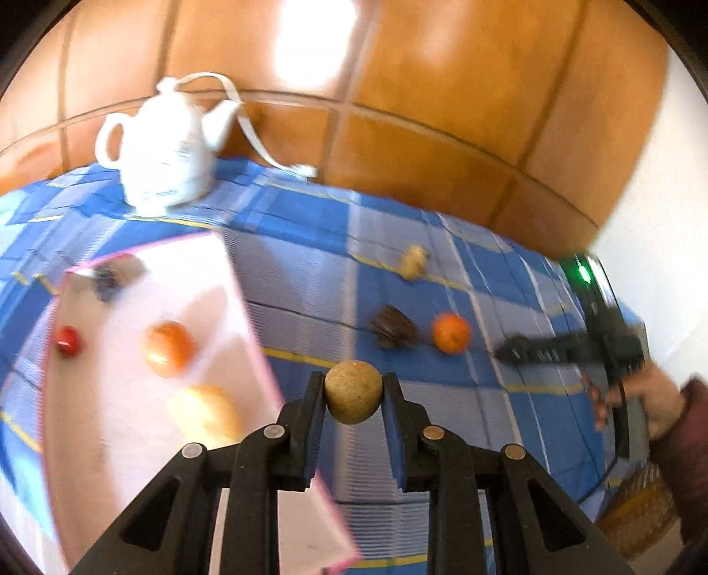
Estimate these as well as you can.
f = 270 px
> Which direction, as seen by the camera, would carry the small round tan fruit at x=352, y=392 toward the blurred orange fruit at x=168, y=347 rather than away from it: left or right?
left
> Listing the blurred orange fruit at x=168, y=347 and the small round tan fruit at x=352, y=392 by position from left to right, someone accidentally reversed the order. Which ended up last, the small round tan fruit at x=352, y=392 or the blurred orange fruit at x=168, y=347?
the blurred orange fruit
> Which way should the pale yellow fruit at x=205, y=410 slide to get farther from the centre of the photo, left or right?
left
